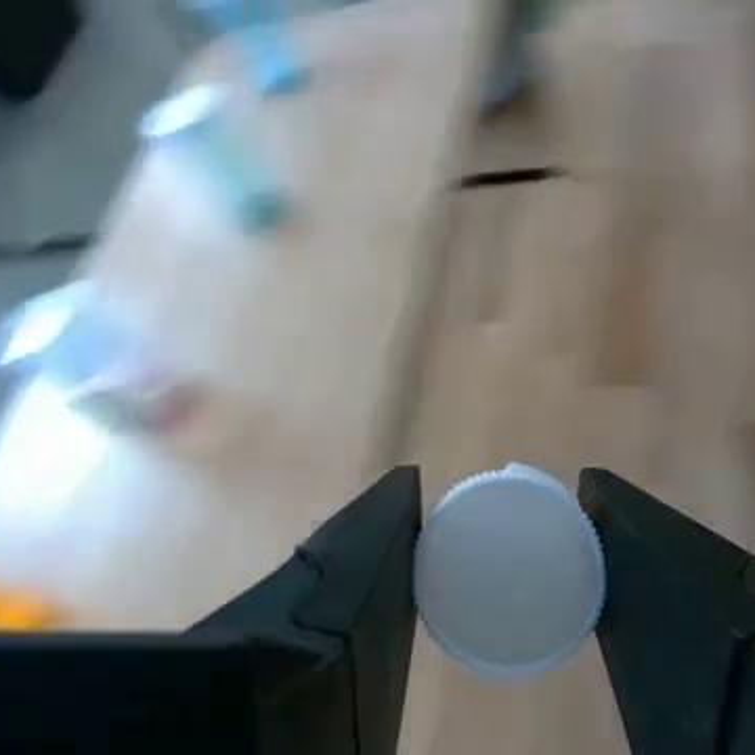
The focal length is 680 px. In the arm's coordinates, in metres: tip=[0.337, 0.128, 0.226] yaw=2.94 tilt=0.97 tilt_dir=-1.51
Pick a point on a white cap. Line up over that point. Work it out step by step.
White cap: at (508, 571)
Where the gripper would land: (511, 501)
Gap right in the picture: about 0.003 m
Gap up in the picture: about -0.016 m
Picture right, in the arm's axes = (cos(yaw), sin(yaw)) = (cos(2.94), sin(2.94)) = (-0.980, 0.200)
Picture up, in the arm's axes = (-sin(yaw), cos(yaw)) = (-0.200, -0.980)
Move = gap right * picture right + gap up * picture up = 0.003 * (-0.980, 0.200) + (-0.016) * (-0.200, -0.980) = (0.000, 0.016) m
Goal = tip + move = (0.337, 0.128) + (0.000, 0.016) = (0.337, 0.144) m
Length of the move = sqrt(0.000^2 + 0.016^2) = 0.016 m
Lined up before the move (within 0.02 m)? 0.016 < 0.02, so yes
